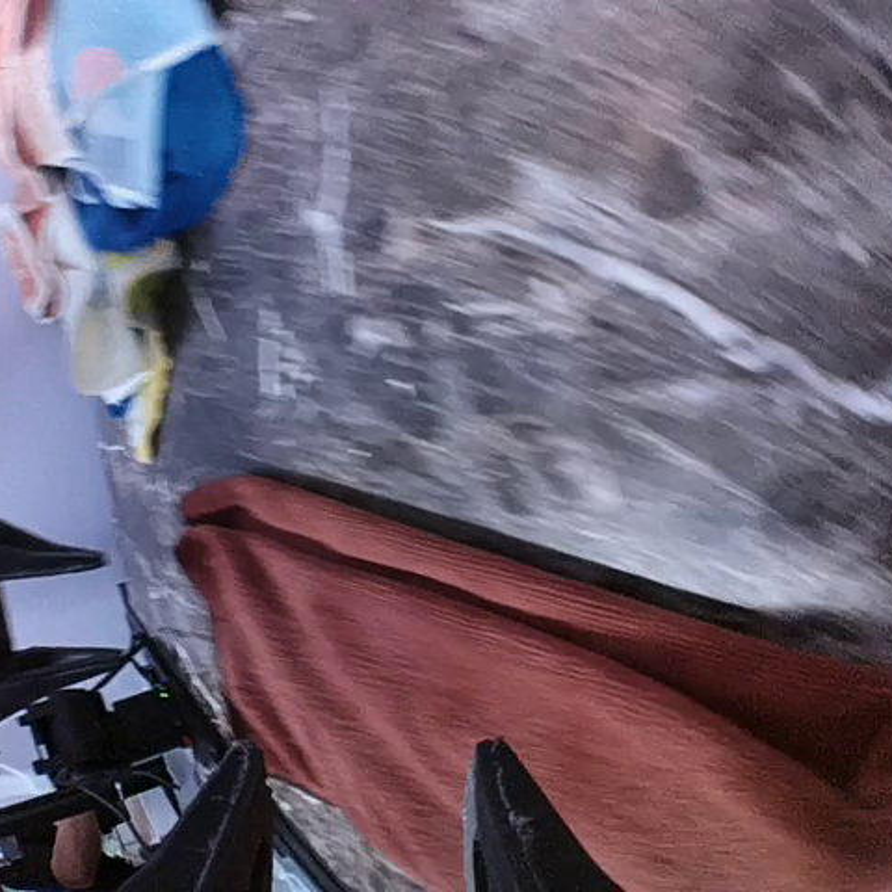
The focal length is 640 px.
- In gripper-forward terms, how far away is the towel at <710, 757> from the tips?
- Approximately 0.8 inches
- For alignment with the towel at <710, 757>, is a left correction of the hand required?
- No
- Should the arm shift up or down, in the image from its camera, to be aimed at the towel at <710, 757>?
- Down
